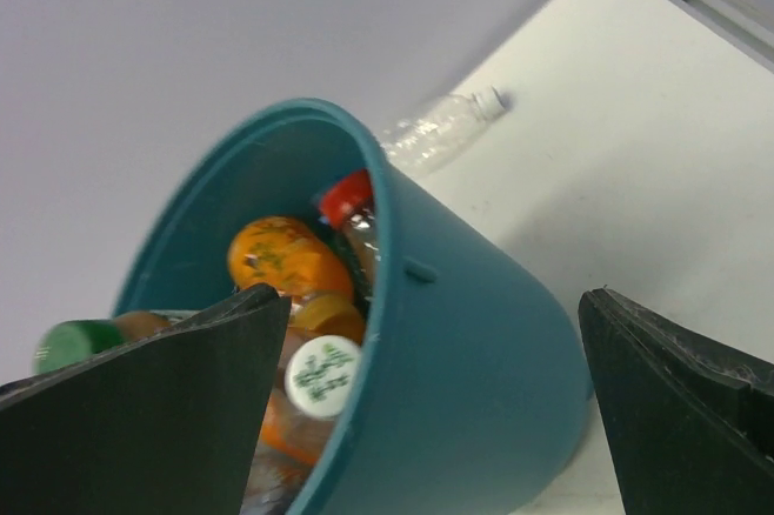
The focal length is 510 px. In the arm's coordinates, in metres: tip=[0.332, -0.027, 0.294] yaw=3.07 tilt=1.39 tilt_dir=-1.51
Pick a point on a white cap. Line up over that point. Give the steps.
White cap: pixel (322, 367)
Spot straight below the gripper: (688, 409)
Gap right in the image ≈ -0.059 m
Gap up in the image ≈ -0.011 m (measured parallel to the ground, though from here the point appears above the landing spot)
Image right, in the arm's axes = (cos(yaw), sin(yaw)) = (cos(3.07), sin(3.07)) = (-0.997, 0.072)
Image up, in the arm's axes = (-sin(yaw), cos(yaw)) = (-0.072, -0.997)
Move = gap right × image right + gap up × image up = -0.059 × (-0.997, 0.072) + (-0.011) × (-0.072, -0.997) = (0.060, 0.007) m
Target = tip + move = (0.332, -0.027) + (0.060, 0.007) = (0.392, -0.020) m
Length of the move = √(0.060² + 0.007²) = 0.060 m
Already lined up (within 0.02 m)? 0.060 ≥ 0.02, so no
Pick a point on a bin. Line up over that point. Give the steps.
Bin: pixel (461, 427)
Spot straight below the gripper: (688, 409)
Gap right in the image ≈ -0.055 m
Gap up in the image ≈ -0.024 m
Image right, in the arm's axes = (cos(yaw), sin(yaw)) = (cos(3.07), sin(3.07)) = (-0.997, 0.072)
Image up, in the arm's axes = (-sin(yaw), cos(yaw)) = (-0.072, -0.997)
Move = gap right × image right + gap up × image up = -0.055 × (-0.997, 0.072) + (-0.024) × (-0.072, -0.997) = (0.057, 0.020) m
Target = tip + move = (0.332, -0.027) + (0.057, 0.020) = (0.389, -0.007) m
Length of the move = √(0.057² + 0.020²) = 0.060 m
Already lined up (within 0.02 m)? 0.060 ≥ 0.02, so no
